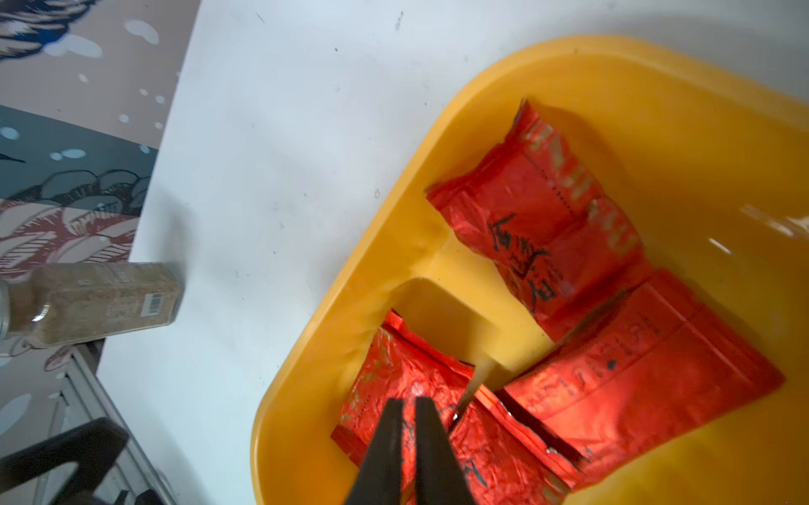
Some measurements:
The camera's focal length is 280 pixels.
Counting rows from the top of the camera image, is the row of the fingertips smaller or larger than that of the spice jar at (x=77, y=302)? Larger.
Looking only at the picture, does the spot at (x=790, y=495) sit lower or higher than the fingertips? Lower.
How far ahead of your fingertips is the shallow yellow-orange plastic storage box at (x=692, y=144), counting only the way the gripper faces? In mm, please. 40 millimetres.
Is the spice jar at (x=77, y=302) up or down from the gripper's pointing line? Down.
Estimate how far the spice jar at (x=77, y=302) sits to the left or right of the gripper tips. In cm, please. Left by 24.9 centimetres.
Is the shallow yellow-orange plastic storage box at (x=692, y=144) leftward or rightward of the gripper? Right.
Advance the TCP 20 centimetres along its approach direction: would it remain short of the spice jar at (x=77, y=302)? No.
